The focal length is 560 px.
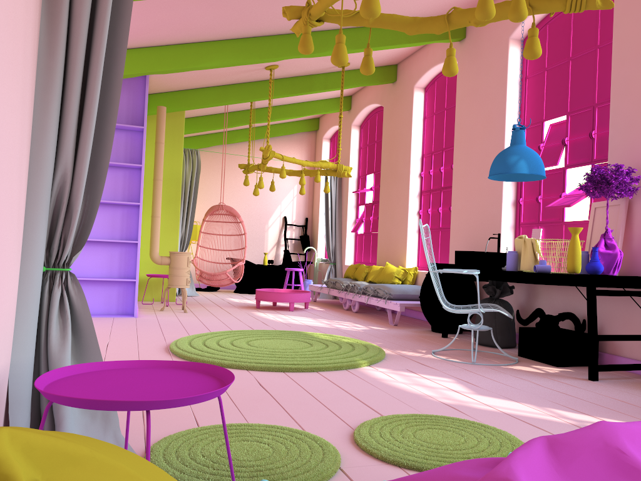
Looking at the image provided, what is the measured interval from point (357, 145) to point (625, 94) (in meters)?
6.62

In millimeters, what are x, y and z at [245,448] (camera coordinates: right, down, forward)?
(-319, 860, 2367)

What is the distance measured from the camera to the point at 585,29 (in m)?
5.69

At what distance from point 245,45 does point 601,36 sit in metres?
3.78

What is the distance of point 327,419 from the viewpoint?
116 inches

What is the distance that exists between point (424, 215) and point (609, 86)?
3637 millimetres

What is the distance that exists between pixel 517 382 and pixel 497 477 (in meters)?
3.23

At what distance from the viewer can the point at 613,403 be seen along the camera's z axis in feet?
11.8

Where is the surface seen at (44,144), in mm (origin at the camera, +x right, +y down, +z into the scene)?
(-1133, -419, 2282)

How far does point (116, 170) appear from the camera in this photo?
22.8ft

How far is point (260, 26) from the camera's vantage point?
20.2ft

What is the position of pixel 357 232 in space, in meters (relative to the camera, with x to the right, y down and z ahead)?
(0.71, -0.29, 10.81)

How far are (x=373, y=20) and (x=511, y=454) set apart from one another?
3.10 metres

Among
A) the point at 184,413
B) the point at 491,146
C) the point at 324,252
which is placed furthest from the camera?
the point at 324,252

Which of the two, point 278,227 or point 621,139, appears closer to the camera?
point 621,139

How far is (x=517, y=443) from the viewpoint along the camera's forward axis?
2.60m

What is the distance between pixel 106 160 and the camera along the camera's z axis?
245cm

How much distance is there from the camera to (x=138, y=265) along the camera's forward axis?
6808 millimetres

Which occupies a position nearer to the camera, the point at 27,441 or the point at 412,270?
the point at 27,441

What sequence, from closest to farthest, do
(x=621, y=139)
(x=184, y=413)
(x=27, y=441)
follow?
(x=27, y=441), (x=184, y=413), (x=621, y=139)

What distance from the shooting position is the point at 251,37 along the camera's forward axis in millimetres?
6450

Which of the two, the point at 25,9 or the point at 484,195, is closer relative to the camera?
the point at 25,9

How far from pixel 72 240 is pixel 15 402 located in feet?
2.29
